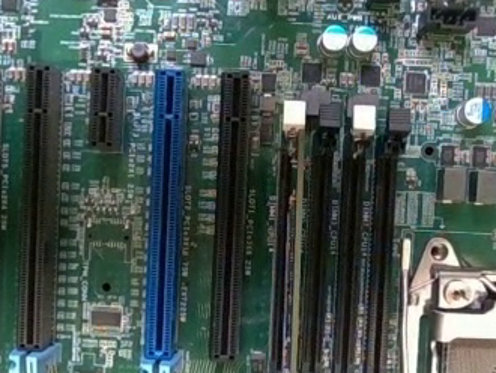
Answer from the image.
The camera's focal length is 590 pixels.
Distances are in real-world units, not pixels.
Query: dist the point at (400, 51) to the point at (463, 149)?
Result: ~3.7cm
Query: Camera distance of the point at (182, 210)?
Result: ~19.0cm
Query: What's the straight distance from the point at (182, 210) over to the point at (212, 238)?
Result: ~1.3cm
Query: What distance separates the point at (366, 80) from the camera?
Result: ~19.3cm
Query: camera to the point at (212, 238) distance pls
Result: ~19.1cm
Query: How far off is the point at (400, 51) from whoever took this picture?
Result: ~19.3cm
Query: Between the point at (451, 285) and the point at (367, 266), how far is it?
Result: ~2.7cm
